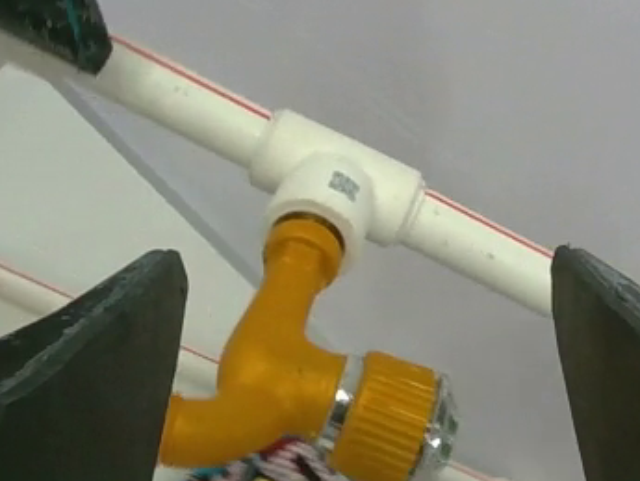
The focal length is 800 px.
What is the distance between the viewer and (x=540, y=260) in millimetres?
315

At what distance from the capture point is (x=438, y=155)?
0.671 metres

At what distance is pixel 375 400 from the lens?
233 mm

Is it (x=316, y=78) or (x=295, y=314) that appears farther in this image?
(x=316, y=78)

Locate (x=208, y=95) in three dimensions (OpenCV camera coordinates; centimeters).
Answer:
(-4.2, -5.6, 30.8)

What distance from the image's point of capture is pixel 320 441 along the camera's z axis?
23.7 centimetres

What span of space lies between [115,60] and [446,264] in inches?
5.91

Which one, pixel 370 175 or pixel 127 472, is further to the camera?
pixel 370 175

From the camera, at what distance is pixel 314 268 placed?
27.4cm

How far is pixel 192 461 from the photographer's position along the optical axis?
22.8cm

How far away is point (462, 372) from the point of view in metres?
0.726

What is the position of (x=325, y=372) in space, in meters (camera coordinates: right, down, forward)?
(0.002, 0.038, 0.239)

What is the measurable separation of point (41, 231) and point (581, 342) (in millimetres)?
700

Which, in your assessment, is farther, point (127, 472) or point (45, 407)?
point (127, 472)

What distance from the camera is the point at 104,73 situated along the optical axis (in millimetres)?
304

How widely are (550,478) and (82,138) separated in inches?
22.80

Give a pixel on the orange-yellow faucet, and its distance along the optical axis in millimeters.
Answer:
[307,376], 238 millimeters

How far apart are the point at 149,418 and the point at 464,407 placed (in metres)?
0.642
